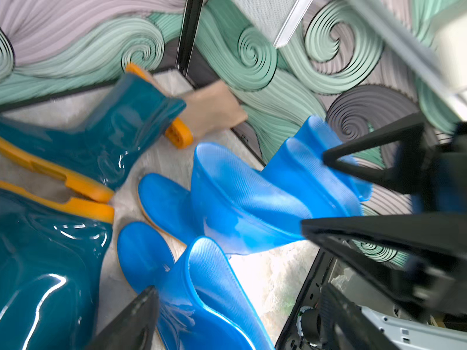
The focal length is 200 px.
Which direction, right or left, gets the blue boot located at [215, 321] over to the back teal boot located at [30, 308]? left
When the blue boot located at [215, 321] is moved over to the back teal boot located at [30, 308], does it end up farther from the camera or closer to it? farther
